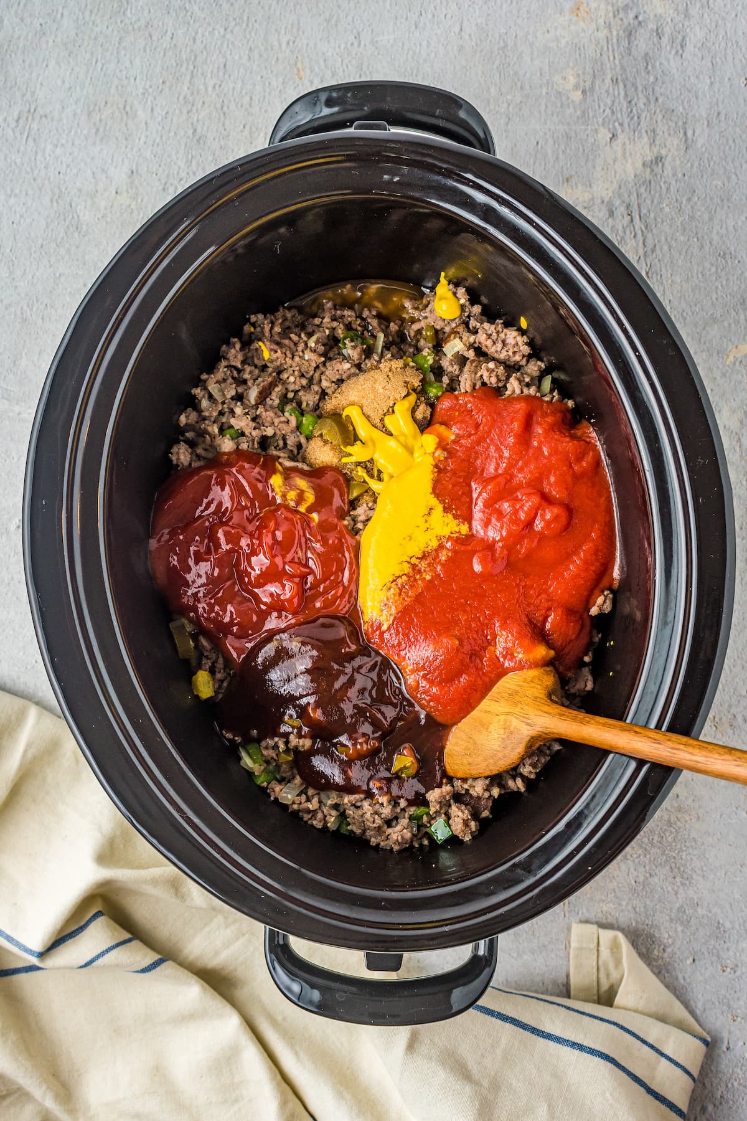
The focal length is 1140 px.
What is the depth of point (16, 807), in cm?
60.1
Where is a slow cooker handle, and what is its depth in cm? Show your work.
Pixel: (378, 992)
Edge pixels: (273, 979), (482, 992)
Size in pixels = √((482 − 273)² + (992 − 979)²) = 209 px
Real size ≈ 9.3 cm
Depth = focal length × real size / size in pixels = 1140 × 9.3 / 209 = 50.7 cm
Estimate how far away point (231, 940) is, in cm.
61.1
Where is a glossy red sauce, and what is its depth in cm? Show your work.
Pixel: (504, 553)
Edge pixels: (454, 721), (551, 405)
Size in pixels = √((551 − 454)² + (721 − 405)²) = 331 px
Real size ≈ 15.2 cm
Depth = focal length × real size / size in pixels = 1140 × 15.2 / 331 = 52.4 cm
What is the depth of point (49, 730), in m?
0.603
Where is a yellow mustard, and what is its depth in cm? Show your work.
Pixel: (396, 508)
Edge pixels: (385, 627), (410, 393)
Size in pixels = √((410 − 385)² + (627 − 393)²) = 235 px
Real size ≈ 10.9 cm
Depth = focal length × real size / size in pixels = 1140 × 10.9 / 235 = 52.9 cm
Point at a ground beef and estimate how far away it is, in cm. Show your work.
Pixel: (323, 389)
Edge pixels: (332, 304), (403, 846)
Size in pixels = √((403 − 332)² + (846 − 304)²) = 547 px
Real size ≈ 26.4 cm
Depth = focal length × real size / size in pixels = 1140 × 26.4 / 547 = 55.0 cm
